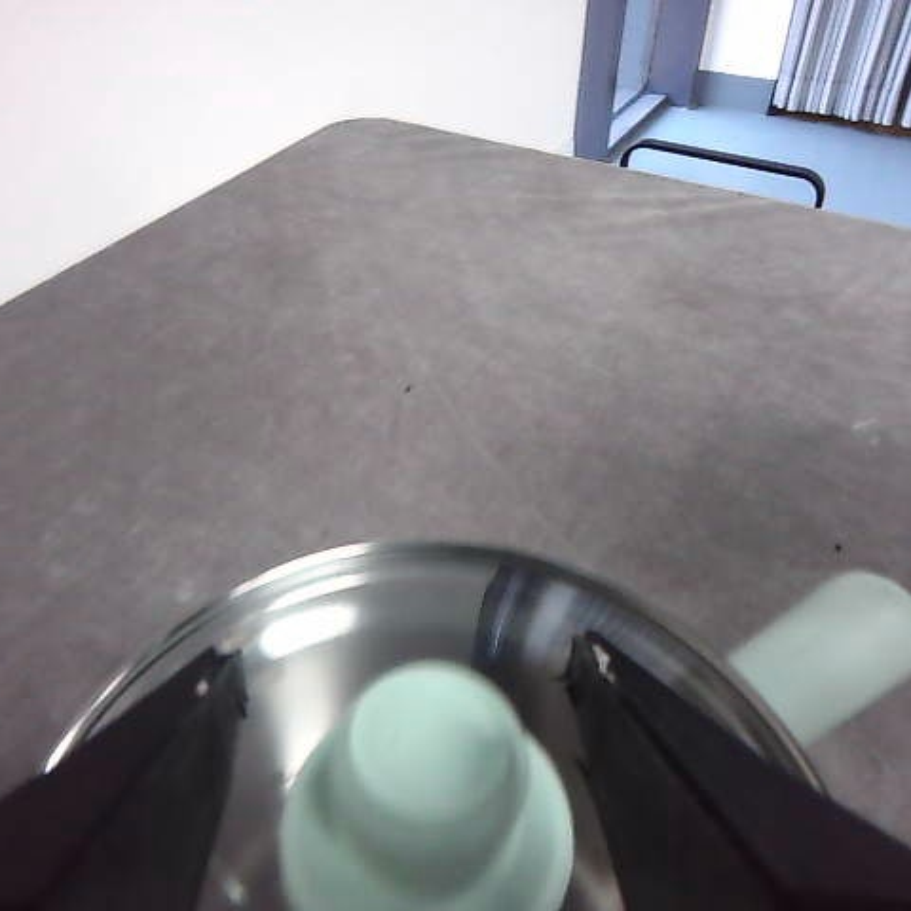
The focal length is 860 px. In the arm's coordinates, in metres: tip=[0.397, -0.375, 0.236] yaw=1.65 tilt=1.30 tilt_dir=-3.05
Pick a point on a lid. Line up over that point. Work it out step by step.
Lid: at (424, 762)
Going straight down, the gripper lands at: (415, 694)
Error right in the picture ≈ 0.001 m
Error up in the picture ≈ -0.011 m
Picture right, in the arm's axes = (cos(yaw), sin(yaw)) = (cos(1.65), sin(1.65)) = (-0.079, 0.997)
Picture up, in the arm's axes = (-sin(yaw), cos(yaw)) = (-0.997, -0.079)
Move = error right × picture right + error up × picture up = 0.001 × (-0.079, 0.997) + (-0.011) × (-0.997, -0.079) = (0.011, 0.002) m
Target = tip + move = (0.397, -0.375) + (0.011, 0.002) = (0.408, -0.373) m
Distance to move = √(0.011² + 0.002²) = 0.011 m
Lined up already (within 0.02 m)? 0.011 < 0.02, so yes
